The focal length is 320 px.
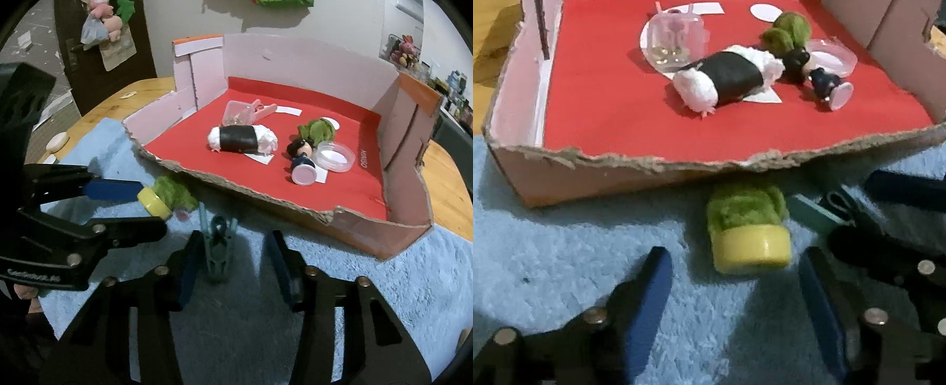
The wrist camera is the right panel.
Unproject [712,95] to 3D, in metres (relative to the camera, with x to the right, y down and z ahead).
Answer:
(0.001, -0.048, 0.155)

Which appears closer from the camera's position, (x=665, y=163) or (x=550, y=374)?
(x=550, y=374)

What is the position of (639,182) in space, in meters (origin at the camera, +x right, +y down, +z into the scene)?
(-0.025, -0.003, 0.115)

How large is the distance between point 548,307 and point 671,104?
118 millimetres

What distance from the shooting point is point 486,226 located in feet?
0.395

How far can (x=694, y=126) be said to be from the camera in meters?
0.161

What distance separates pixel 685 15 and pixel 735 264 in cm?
14.8

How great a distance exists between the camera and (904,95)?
0.679 feet

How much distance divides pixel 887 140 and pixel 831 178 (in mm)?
48

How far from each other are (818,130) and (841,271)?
82 mm

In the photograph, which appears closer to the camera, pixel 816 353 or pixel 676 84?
pixel 816 353

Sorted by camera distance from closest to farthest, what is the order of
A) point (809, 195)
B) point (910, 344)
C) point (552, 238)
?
point (910, 344)
point (552, 238)
point (809, 195)

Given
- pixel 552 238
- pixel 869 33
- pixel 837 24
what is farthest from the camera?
pixel 837 24

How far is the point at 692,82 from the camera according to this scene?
15.2 cm

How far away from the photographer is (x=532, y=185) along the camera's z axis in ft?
0.367

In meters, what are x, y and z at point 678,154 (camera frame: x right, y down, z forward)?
(-0.014, -0.018, 0.150)

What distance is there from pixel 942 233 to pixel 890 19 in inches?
7.48

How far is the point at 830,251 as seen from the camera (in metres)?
0.140

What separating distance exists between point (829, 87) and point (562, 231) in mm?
167

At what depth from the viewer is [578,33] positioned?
20.0 cm

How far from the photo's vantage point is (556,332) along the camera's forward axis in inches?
2.90

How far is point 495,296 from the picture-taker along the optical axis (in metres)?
0.106

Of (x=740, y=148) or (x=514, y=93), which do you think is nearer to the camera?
(x=514, y=93)
